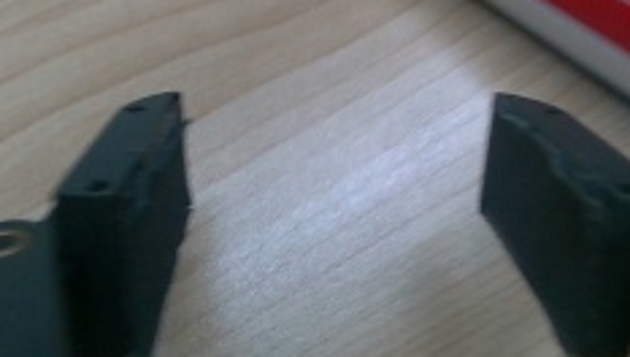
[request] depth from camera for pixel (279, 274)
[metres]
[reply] Roughly 0.121 metres from the viewpoint.
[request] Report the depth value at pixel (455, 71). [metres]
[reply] About 0.144 metres.
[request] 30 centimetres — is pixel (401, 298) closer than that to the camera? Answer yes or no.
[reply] yes
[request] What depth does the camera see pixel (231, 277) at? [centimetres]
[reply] That's 12.0 centimetres.
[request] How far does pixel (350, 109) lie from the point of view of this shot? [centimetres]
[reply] Somewhere near 13.7 centimetres.
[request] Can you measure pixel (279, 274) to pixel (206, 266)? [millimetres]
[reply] Around 15 millimetres, point to point.
